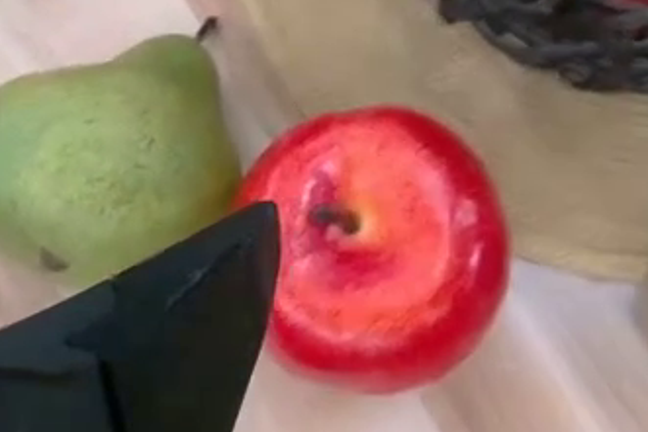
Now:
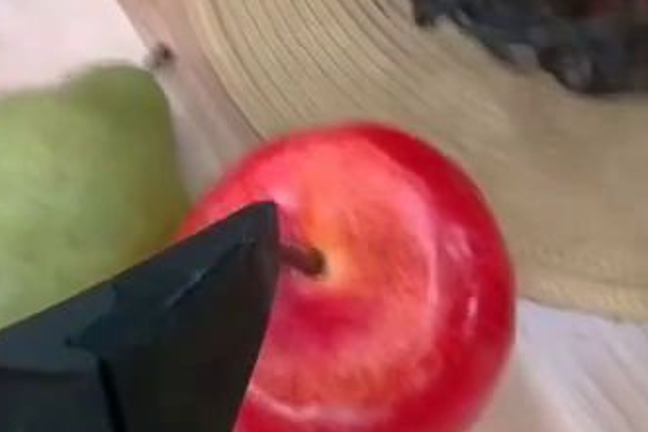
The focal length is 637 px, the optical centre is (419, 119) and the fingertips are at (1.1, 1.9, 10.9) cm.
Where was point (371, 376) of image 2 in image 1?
[394, 312]
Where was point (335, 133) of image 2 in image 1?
[372, 117]
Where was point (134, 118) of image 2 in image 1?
[196, 89]
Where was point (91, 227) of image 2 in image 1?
[173, 184]
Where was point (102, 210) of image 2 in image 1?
[181, 169]
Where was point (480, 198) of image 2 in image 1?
[486, 176]
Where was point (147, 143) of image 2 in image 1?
[208, 112]
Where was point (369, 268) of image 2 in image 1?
[394, 229]
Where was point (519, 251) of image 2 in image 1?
[514, 217]
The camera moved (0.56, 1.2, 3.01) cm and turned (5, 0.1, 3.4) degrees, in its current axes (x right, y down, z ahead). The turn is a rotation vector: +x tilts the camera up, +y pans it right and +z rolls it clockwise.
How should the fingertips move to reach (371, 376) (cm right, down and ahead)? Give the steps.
In image 1: (394, 312)
Lens distortion: small
Without the rotation = (394, 312) rotated by (-5, -0.1, -3.4) degrees = (406, 376)
Parallax in x = 406 - 371 = 35 px
Pixels from centre = 406 - 419 = -13 px
Depth = (focal length * move right - pixels from centre * move ahead) / parallax = (637 * 0.56 - (-13) * 3.01) / 35 = (356.72 - (-39.13)) / 35 = 395.85 / 35 = 11.3 cm
Right of the camera = (x - centre x) * depth / focal length = (371 - 419) * 11.3 / 637 = -0.9 cm
Down from the camera = (y - centre y) * depth / focal length = (376 - 119) * 11.3 / 637 = 4.6 cm
Offset = (right, down, depth) - fingertips = (-0.9, 4.6, 11.3) - (1.1, 1.9, 10.9) = (-2.0, 2.7, 0.4) cm
If I closed now, would that point be between the fingertips? no
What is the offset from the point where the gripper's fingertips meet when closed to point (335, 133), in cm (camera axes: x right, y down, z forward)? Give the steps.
In image 1: (372, 117)
Lens distortion: small
Without the rotation = (372, 117) rotated by (-5, -0.1, -3.4) degrees = (372, 176)
Parallax in y = 176 - 133 = 43 px
Pixels from centre = 176 - 119 = 57 px
Depth = (focal length * move down - pixels from centre * move ahead) / parallax = (637 * 1.2 - 57 * 3.01) / 43 = (764.4 - 171.57) / 43 = 592.83 / 43 = 13.8 cm
Right of the camera = (x - centre x) * depth / focal length = (335 - 419) * 13.8 / 637 = -1.8 cm
Down from the camera = (y - centre y) * depth / focal length = (133 - 119) * 13.8 / 637 = 0.3 cm
Offset = (right, down, depth) - fingertips = (-1.8, 0.3, 13.8) - (1.1, 1.9, 10.9) = (-2.9, -1.6, 2.9) cm
If I closed now, would that point be between the fingertips? no
